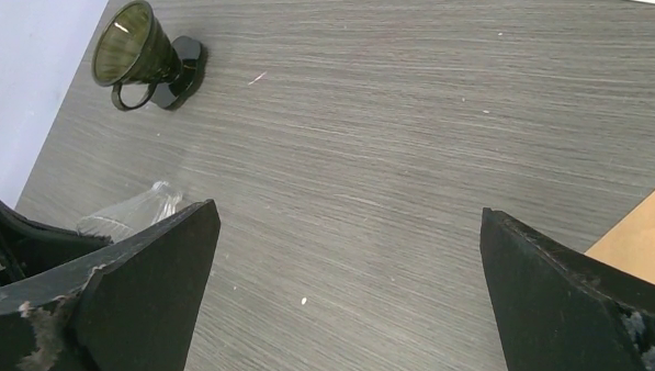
> What is the distance between the camera and pixel x=338, y=343?
[A] 17.1 cm
[B] 36.3 cm
[B]
> Camera-wise, pixel x=540, y=245 or pixel x=482, y=59, which is closer?
[A] pixel x=482, y=59
[B] pixel x=540, y=245
[B]
> depth of pixel x=351, y=169
[A] 39.9 cm
[B] 86.1 cm
[C] 401.8 cm
[D] 186.0 cm
[A]
> From where this photo was taken, how far away is pixel x=131, y=265?
[A] 6.1 cm
[B] 9.8 cm
[B]
> Identify the one closer to the camera: pixel x=386, y=158 or pixel x=153, y=46.
[A] pixel x=386, y=158
[B] pixel x=153, y=46
[A]
